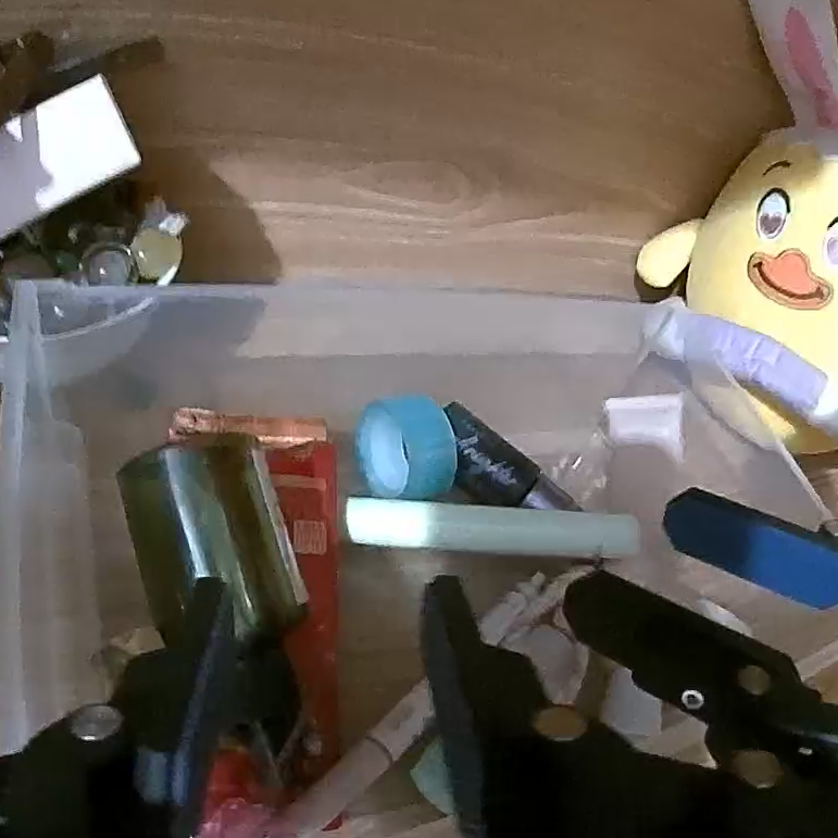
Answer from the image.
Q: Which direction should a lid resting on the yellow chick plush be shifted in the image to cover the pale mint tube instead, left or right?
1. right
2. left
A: 2
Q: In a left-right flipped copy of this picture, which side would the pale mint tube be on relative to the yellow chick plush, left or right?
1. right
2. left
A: 1
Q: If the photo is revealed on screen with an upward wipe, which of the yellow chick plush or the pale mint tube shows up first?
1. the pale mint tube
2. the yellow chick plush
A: 1
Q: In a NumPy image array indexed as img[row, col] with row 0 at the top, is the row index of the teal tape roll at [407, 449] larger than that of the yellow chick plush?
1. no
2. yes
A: 2
